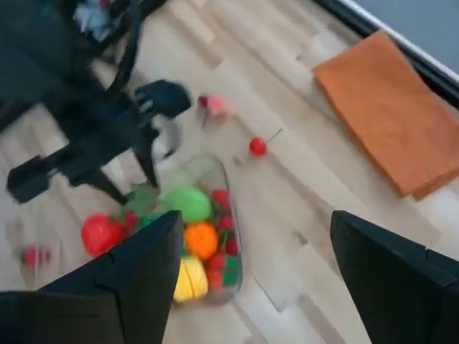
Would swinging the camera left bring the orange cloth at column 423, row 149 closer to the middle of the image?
No

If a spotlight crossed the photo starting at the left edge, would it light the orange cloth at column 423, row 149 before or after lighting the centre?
After

